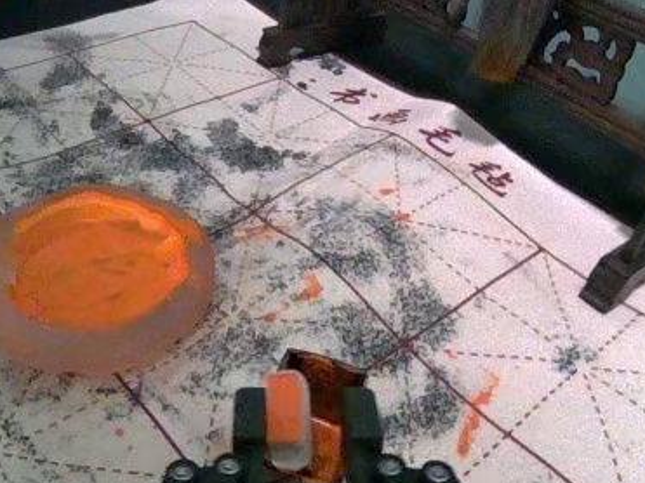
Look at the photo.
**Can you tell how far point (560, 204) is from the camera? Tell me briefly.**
Roughly 36.0cm.

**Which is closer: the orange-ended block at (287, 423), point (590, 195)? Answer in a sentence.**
The orange-ended block at (287, 423) is closest.

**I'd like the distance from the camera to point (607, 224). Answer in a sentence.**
I'd estimate 35.3cm.

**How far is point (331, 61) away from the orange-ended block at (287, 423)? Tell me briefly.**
roughly 34.2cm

